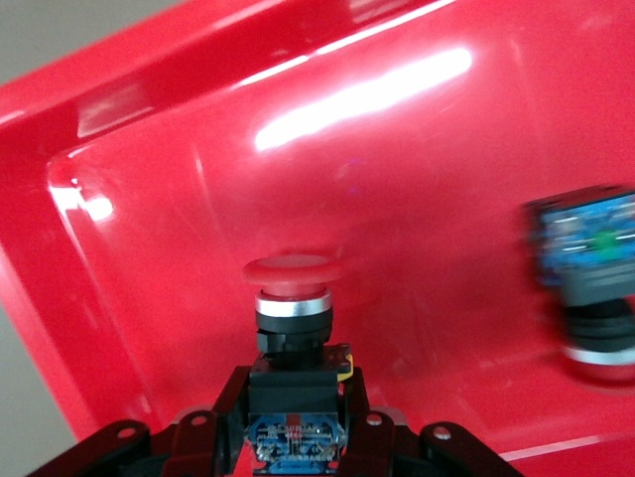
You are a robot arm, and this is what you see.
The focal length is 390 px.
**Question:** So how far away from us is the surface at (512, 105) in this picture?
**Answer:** Roughly 15.7 centimetres.

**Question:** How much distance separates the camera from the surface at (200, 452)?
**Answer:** 9.5 centimetres from the camera.

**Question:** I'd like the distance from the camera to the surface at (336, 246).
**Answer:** 17.9 centimetres from the camera.

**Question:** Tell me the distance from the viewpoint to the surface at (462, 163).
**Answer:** About 16.5 centimetres from the camera.

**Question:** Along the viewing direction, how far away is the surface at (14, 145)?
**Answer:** That's 16.3 centimetres.

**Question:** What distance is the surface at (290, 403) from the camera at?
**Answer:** 13.3 centimetres.

